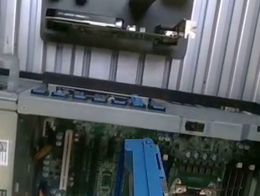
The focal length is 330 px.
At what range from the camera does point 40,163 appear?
0.45 metres

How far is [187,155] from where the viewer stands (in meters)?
0.49

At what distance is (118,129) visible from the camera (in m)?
0.48

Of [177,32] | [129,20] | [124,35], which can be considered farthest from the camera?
[129,20]

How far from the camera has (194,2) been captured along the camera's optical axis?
1.587 ft

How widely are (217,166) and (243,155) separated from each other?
1.71 inches

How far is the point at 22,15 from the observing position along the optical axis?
1.503 ft

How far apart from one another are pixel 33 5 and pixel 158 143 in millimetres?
261

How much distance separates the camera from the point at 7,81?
34.8 centimetres

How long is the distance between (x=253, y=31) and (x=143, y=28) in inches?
7.59

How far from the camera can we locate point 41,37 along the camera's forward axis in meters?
0.46

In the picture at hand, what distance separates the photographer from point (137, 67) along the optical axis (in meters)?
0.48

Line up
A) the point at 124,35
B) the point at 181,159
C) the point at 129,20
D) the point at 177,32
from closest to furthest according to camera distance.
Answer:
the point at 177,32 < the point at 124,35 < the point at 129,20 < the point at 181,159

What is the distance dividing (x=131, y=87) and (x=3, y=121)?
204mm

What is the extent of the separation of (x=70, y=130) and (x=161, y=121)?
0.600ft

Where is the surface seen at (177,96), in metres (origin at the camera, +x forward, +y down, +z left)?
(0.480, -0.001, -0.069)

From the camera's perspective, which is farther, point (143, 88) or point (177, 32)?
point (143, 88)

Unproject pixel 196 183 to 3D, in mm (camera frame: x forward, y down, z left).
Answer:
(504, 133, -105)

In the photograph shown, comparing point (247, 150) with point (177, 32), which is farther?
point (247, 150)

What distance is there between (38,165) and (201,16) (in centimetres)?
31.1

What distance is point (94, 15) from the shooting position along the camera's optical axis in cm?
39.6

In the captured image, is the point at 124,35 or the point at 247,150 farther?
the point at 247,150

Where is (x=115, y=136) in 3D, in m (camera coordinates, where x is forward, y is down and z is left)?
(0.482, 0.056, 0.021)
